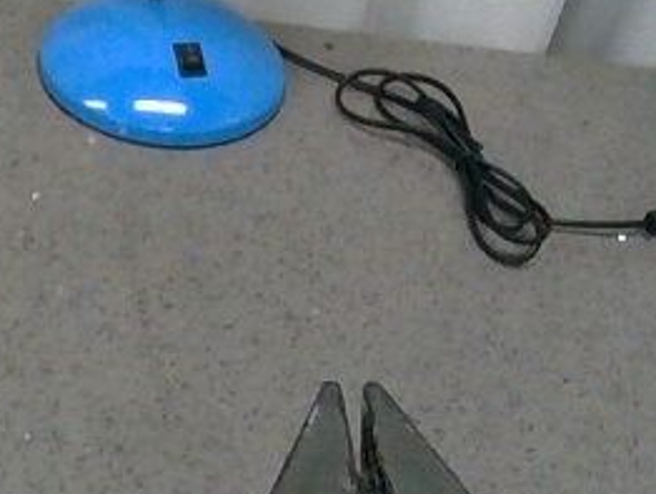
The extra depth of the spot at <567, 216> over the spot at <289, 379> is 0.126 m.
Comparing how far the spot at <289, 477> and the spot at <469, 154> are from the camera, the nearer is the spot at <289, 477>.
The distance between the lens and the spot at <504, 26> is 0.658 m.
